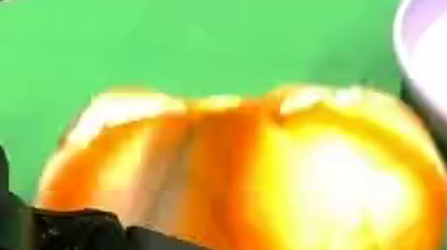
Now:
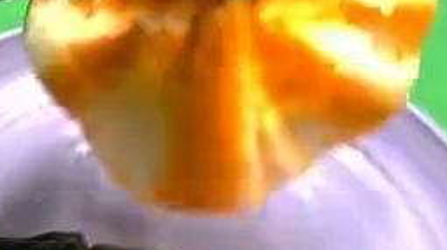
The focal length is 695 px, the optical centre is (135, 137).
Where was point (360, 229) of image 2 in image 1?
out of view
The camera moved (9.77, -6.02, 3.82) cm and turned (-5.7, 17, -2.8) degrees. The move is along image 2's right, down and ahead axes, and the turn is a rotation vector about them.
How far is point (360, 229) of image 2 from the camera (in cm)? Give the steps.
In image 1: out of view, so can't triangulate
Depth: about 23.3 cm
